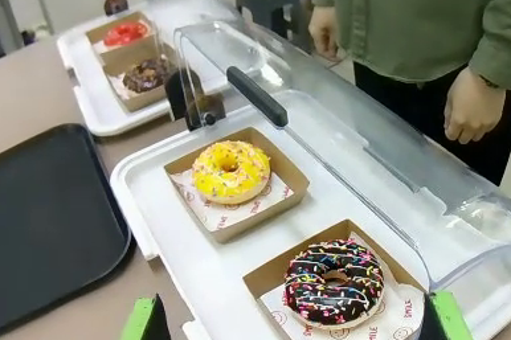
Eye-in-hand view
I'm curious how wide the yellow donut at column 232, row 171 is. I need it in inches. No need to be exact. roughly 4 in
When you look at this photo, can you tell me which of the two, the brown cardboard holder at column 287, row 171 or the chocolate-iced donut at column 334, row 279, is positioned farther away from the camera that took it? the brown cardboard holder
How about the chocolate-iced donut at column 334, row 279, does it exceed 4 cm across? yes
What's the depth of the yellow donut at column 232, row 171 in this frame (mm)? roughly 578 mm
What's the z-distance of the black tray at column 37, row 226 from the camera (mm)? roughly 549 mm
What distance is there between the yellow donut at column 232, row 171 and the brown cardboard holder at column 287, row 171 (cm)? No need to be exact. roughly 7 cm
